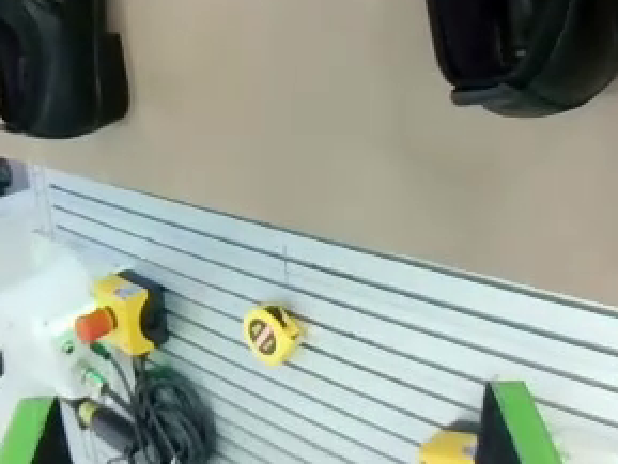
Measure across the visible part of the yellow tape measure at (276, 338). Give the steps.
Real span ≈ 6.2 cm
Edges: (250, 312), (292, 354)
Apparent span = √((292 − 250)² + (354 − 312)²) = 59 px
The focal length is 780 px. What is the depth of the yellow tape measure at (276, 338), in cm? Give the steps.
Distance = focal length × real span ÷ apparent span = 780 × 6.2 ÷ 59 = 82.0 cm
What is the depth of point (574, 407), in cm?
54.5
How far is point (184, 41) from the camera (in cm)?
54.8
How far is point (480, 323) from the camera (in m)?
0.596
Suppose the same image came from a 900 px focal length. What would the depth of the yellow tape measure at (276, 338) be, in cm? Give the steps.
Distance = focal length × real span ÷ apparent span = 900 × 6.2 ÷ 59 = 94.6 cm
